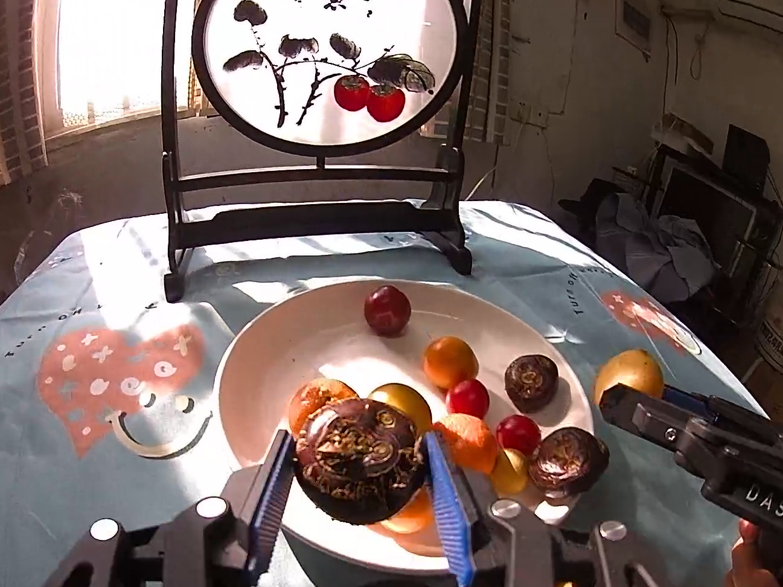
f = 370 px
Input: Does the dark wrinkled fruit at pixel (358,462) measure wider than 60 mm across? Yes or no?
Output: no
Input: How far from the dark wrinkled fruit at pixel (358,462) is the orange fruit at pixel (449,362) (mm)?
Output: 164
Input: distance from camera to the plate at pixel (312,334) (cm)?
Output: 30.5
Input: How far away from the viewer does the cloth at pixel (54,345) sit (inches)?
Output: 10.1
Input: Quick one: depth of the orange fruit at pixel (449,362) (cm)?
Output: 25.4
